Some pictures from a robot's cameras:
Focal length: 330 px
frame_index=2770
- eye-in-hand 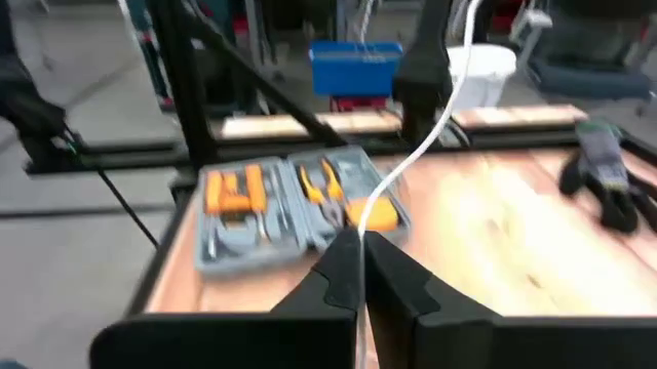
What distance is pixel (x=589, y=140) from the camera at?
51.8 cm.
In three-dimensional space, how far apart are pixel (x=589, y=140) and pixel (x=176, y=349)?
65.0 cm.
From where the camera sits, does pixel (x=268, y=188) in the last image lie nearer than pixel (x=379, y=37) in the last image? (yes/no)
Yes.
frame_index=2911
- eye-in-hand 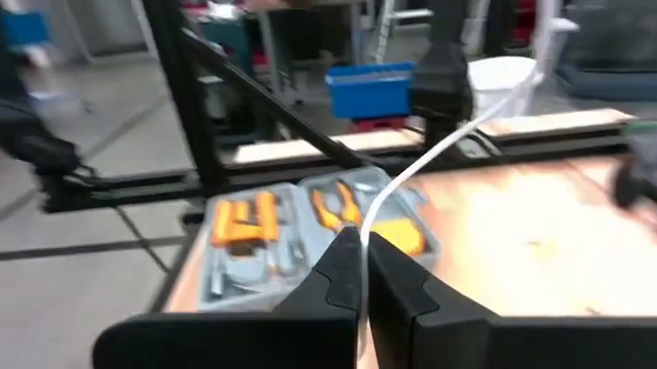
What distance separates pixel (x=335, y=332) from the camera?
3.5 cm.
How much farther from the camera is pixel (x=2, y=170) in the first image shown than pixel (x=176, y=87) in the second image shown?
147.6 cm.
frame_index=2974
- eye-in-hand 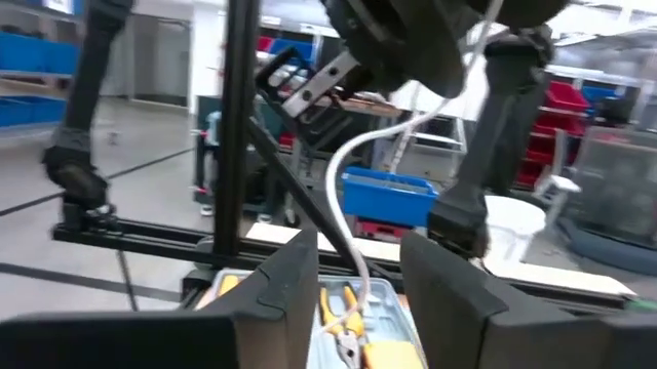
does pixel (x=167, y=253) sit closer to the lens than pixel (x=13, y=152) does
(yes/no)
Yes.
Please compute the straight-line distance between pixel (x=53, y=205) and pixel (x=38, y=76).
138.7 cm.
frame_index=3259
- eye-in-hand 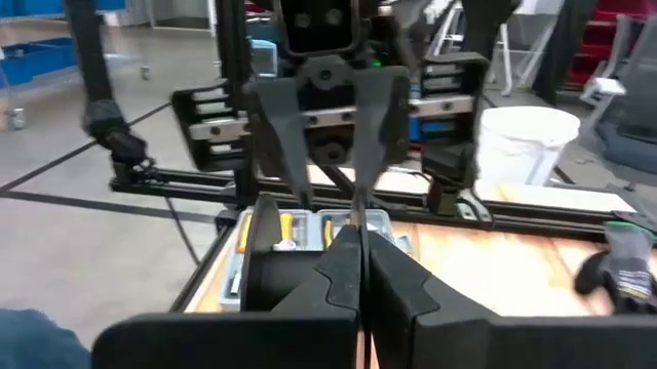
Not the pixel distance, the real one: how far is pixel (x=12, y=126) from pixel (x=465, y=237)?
355.9 cm.
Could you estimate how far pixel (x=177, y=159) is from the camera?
231.3 cm.
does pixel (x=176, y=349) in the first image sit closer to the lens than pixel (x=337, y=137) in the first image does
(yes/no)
Yes.
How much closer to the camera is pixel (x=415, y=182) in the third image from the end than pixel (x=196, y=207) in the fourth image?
134.6 cm.
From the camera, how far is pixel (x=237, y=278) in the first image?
35.6 cm.
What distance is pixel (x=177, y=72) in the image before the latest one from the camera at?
516.8 cm.
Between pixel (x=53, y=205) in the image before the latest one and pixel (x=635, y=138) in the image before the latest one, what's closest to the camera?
Pixel (x=635, y=138) in the image before the latest one.
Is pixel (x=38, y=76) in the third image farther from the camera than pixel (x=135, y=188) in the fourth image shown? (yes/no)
Yes.
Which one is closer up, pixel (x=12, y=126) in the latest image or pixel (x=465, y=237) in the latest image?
Pixel (x=465, y=237) in the latest image.
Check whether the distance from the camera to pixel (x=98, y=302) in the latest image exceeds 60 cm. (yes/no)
Yes.
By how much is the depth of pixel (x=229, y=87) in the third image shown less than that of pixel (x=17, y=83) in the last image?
233.4 cm.
